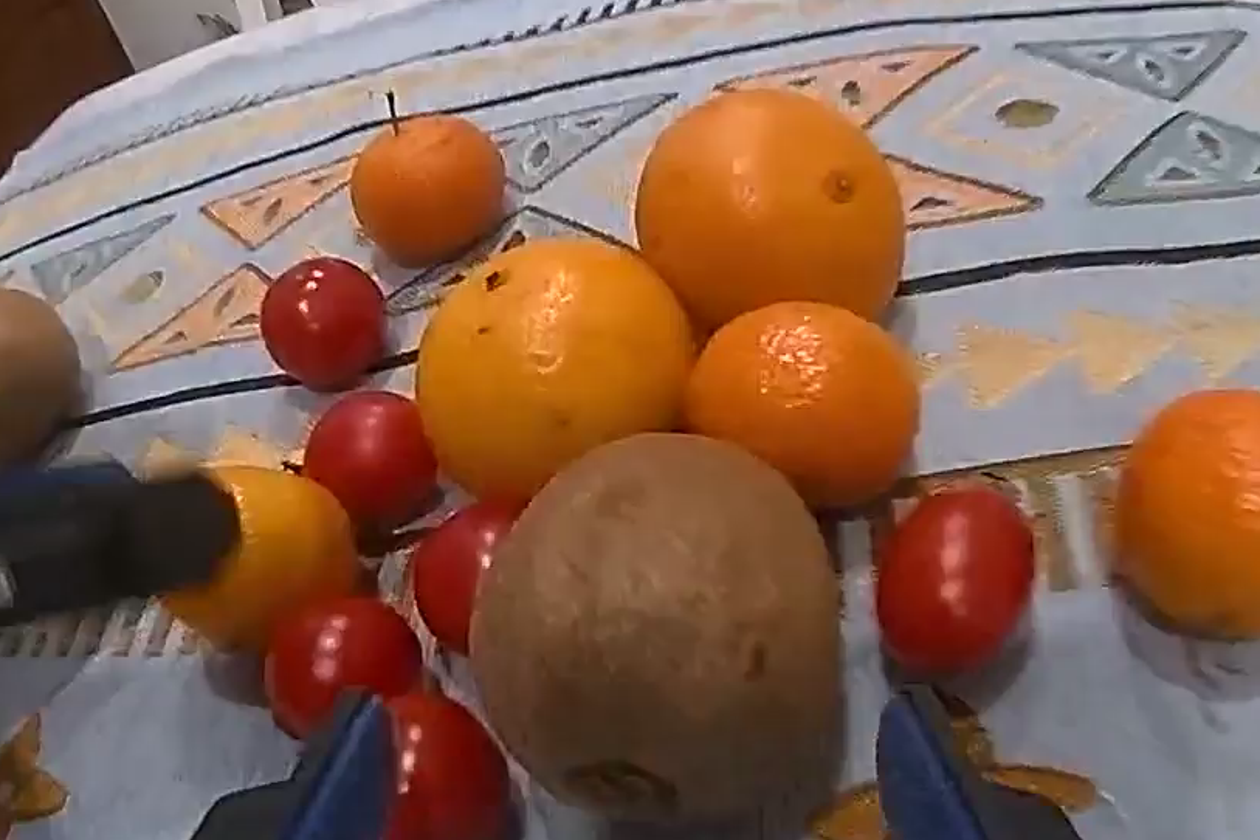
Edge to edge, how wide is the brown kiwi at (660, 670)?
[A] 49 millimetres
[B] 14 millimetres
[C] 7 millimetres
[D] 26 millimetres
A
Along the viewing direction, how far away is the brown kiwi at (660, 670)?
[A] 114 millimetres
[B] 68 millimetres
A
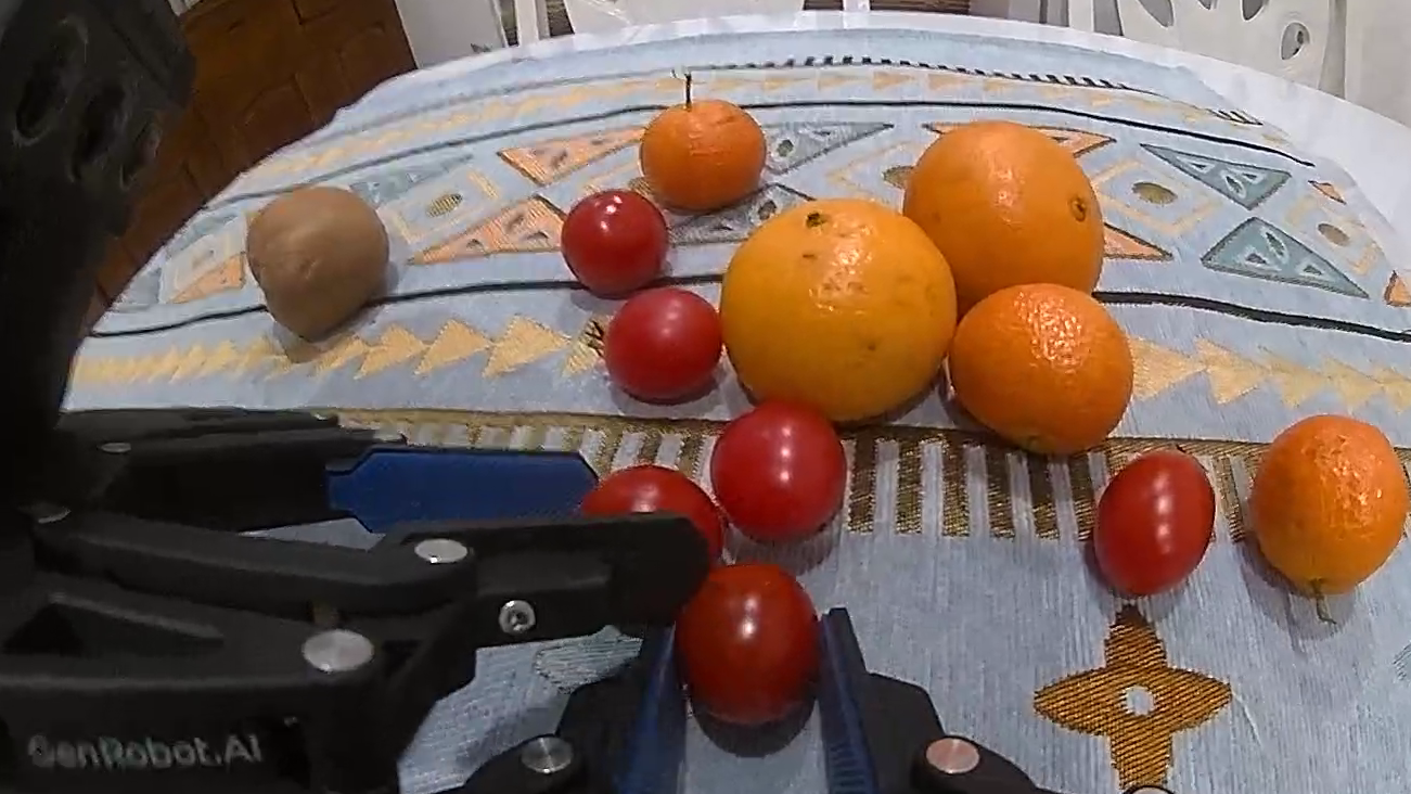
Edge to edge, how wide is the tomato at (746, 631)?
[A] 95 millimetres
[B] 38 millimetres
[C] 60 millimetres
[D] 24 millimetres
D
Along the viewing direction, how far away is the brown kiwi at (319, 245)?
[A] 194 millimetres
[B] 124 millimetres
A
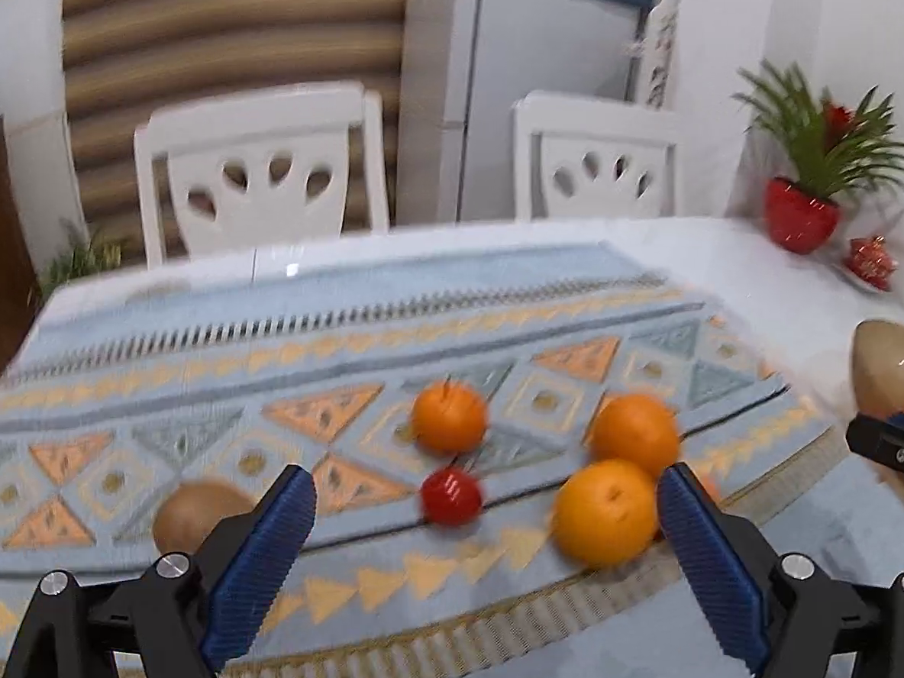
Edge to edge, how wide is the small red fruit at (450, 494)?
[A] 31 millimetres
[B] 64 millimetres
A
Along the viewing direction, how far away is the small red fruit at (450, 494)?
[A] 125 millimetres
[B] 436 millimetres
[C] 233 millimetres
[D] 814 millimetres
C
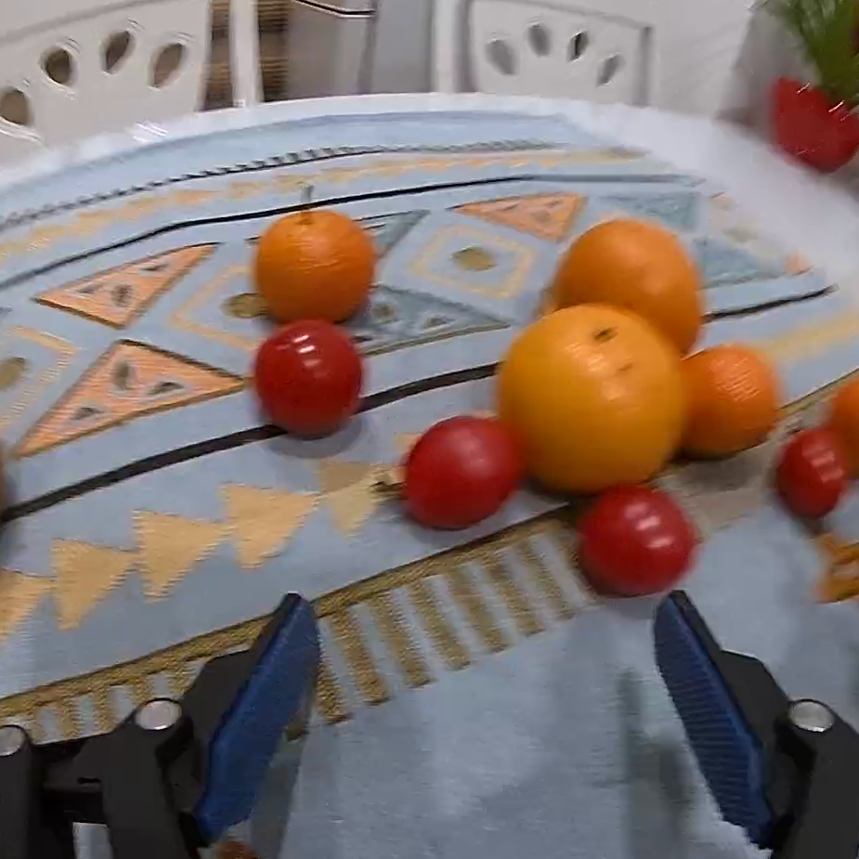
Edge to edge, how wide is the round tomato at (462, 467)?
[A] 43 millimetres
[B] 30 millimetres
B
Along the viewing direction, how far away is the red plant pot at (813, 127)?
[A] 849 millimetres
[B] 390 millimetres
[C] 576 millimetres
C
